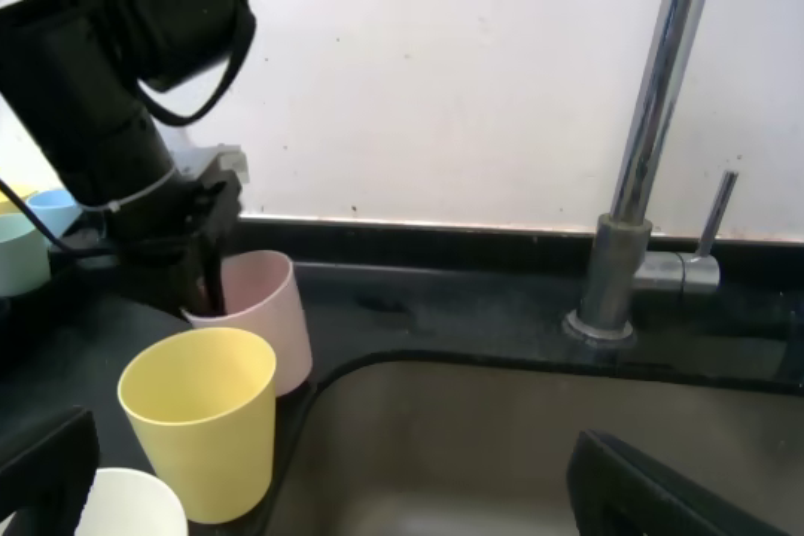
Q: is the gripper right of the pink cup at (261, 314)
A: yes
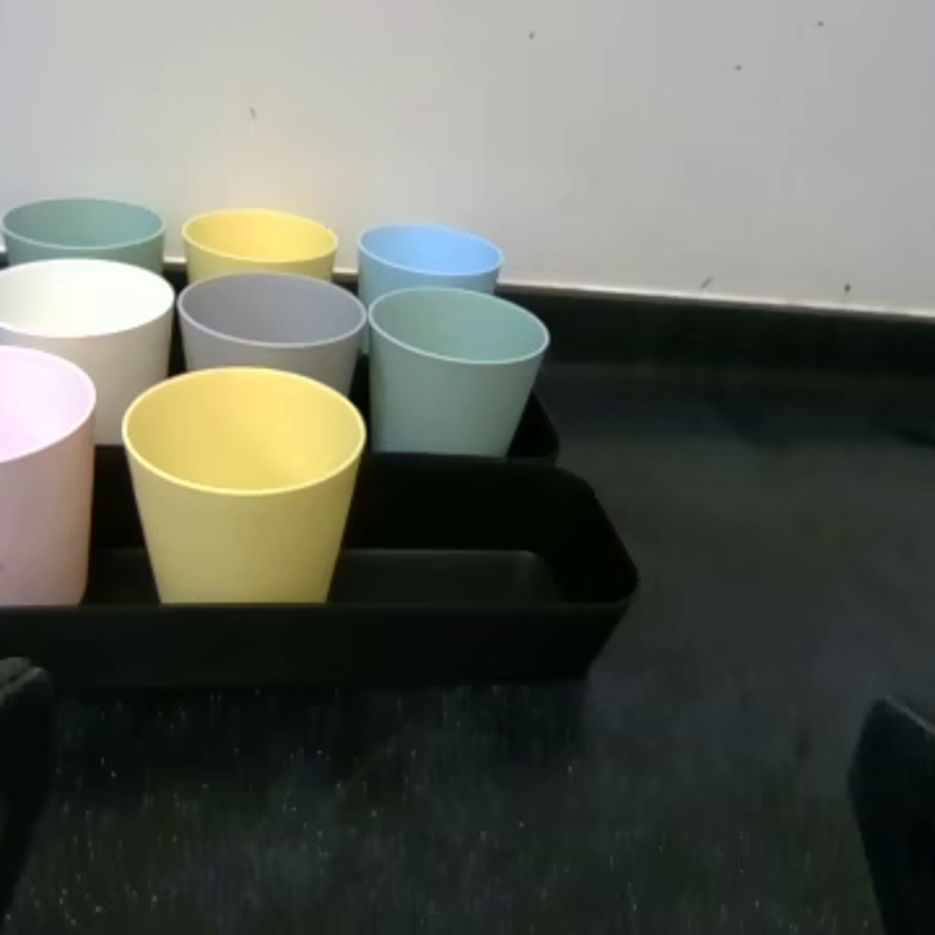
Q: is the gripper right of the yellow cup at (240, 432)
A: yes
